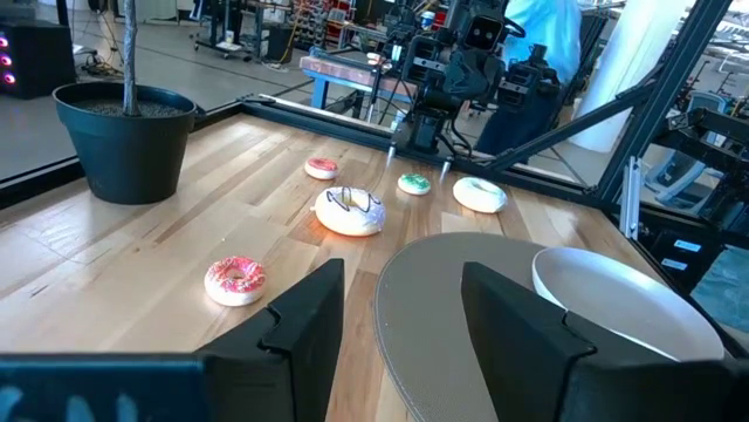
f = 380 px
(1) Verify: width of the pink large donut located at [239, 285] > 0.7 in? Return a boolean.
Solution: true
(2) What is the Euclidean distance between the green mini donut located at [416, 183] and the pink large donut located at [239, 285]? Roughly is fine.
Solution: around 14 in
